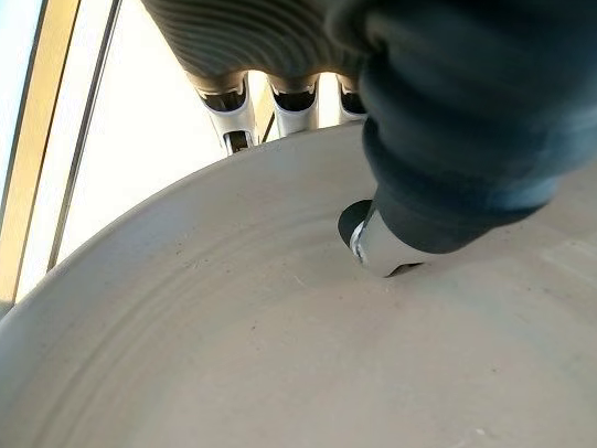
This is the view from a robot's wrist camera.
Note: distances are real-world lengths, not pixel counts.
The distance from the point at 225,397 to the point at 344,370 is 1.5 in.
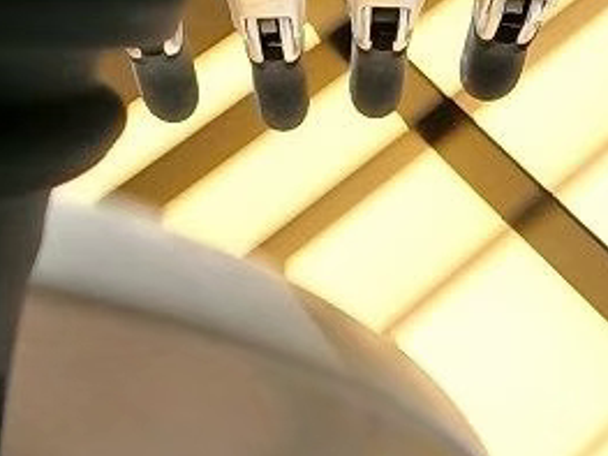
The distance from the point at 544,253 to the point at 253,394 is 30.7 in.
